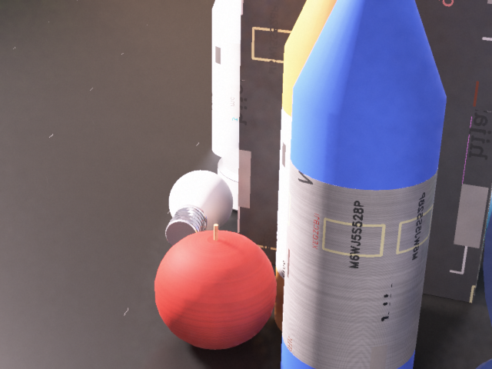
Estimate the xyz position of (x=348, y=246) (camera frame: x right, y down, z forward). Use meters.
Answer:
(0.051, 0.031, 0.412)

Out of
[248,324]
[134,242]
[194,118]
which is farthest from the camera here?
[194,118]

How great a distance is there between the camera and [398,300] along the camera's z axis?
430 millimetres

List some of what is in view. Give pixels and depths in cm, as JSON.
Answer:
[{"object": "bulb", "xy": [197, 204], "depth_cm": 63.1}]

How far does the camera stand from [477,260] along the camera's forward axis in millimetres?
569

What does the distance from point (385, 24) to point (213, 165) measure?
42.5 centimetres

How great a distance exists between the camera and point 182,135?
86.0 cm

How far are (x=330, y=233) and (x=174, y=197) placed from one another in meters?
0.255

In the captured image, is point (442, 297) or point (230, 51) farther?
point (230, 51)

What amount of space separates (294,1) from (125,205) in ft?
0.845

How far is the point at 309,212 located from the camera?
16.43 inches

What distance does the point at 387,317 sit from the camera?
0.431 m

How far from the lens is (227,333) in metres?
0.500

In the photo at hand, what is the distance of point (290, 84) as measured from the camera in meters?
0.480

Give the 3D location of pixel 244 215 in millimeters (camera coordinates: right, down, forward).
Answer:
(-1, 23, 618)

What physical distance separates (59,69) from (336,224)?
72.4 centimetres

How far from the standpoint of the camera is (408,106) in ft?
1.263

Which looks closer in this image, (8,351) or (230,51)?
(8,351)
